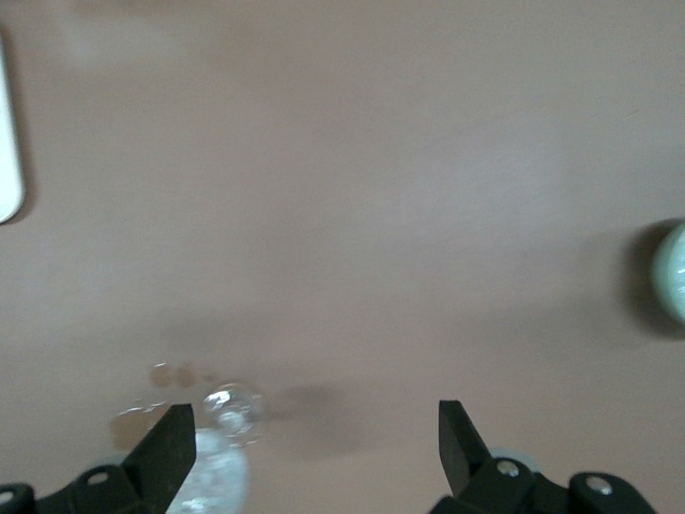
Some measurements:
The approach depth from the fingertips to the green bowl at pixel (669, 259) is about 0.243 metres.
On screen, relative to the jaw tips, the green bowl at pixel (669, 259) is higher.
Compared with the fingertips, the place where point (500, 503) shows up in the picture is lower.
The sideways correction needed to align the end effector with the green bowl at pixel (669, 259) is 0.333 metres to the right.
